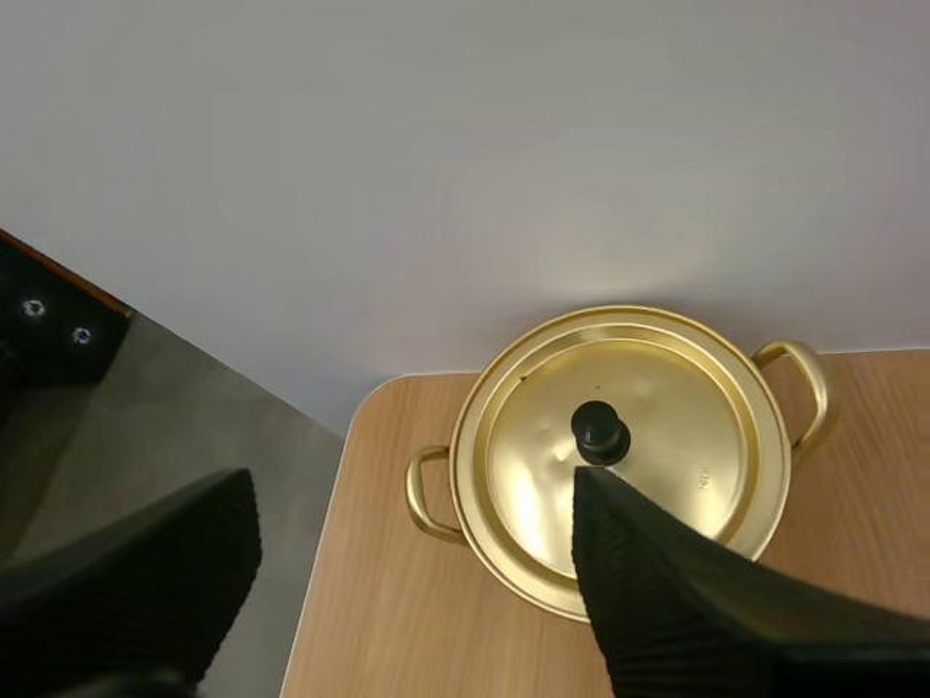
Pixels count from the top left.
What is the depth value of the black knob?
11 inches
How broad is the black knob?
1 inch
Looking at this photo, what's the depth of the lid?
12 inches
